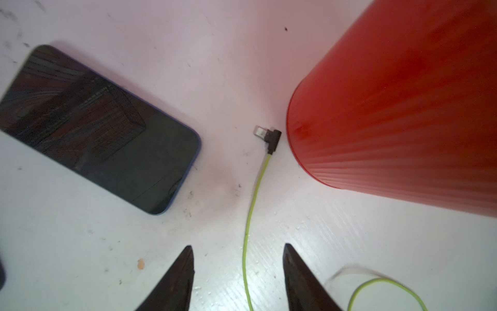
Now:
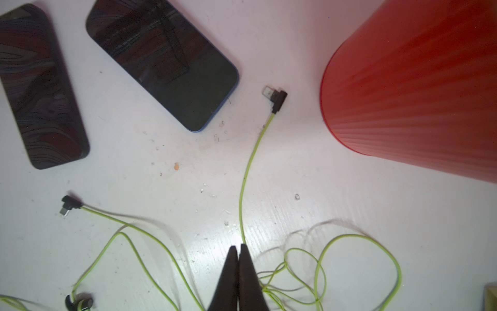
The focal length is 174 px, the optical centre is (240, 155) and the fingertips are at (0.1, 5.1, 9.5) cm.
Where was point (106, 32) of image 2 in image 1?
[24, 121]
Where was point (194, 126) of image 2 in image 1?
[156, 207]
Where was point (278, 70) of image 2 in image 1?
[239, 121]
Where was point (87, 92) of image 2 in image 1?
[1, 199]
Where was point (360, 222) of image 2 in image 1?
[366, 263]
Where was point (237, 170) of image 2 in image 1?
[220, 246]
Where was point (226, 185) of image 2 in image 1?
[210, 269]
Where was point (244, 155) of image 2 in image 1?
[224, 225]
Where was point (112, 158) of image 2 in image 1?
[44, 280]
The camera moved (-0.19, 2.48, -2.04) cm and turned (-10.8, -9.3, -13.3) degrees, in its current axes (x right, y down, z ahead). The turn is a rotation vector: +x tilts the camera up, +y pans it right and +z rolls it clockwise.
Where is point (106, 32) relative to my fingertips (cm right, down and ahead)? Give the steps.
In image 1: (24, 121)
Lens distortion: small, but non-square pixels can throw off triangulation
Depth ≈ 17.3 cm
Right of the camera ≈ -13.3 cm
Down from the camera ≈ -11.4 cm
Offset = (right, down, depth) - fingertips = (-13.3, -11.4, 17.3) - (0.1, 5.1, 9.5) = (-13.4, -16.5, 7.8) cm
Would the fingertips close on that exact spot? no
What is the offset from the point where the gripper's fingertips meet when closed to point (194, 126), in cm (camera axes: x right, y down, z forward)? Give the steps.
In image 1: (156, 207)
Lens distortion: small, but non-square pixels can throw off triangulation
Depth ≈ 17.4 cm
Right of the camera ≈ -4.6 cm
Down from the camera ≈ -2.7 cm
Offset = (right, down, depth) - fingertips = (-4.6, -2.7, 17.4) - (0.1, 5.1, 9.5) = (-4.7, -7.8, 7.9) cm
Would the fingertips close on that exact spot? no
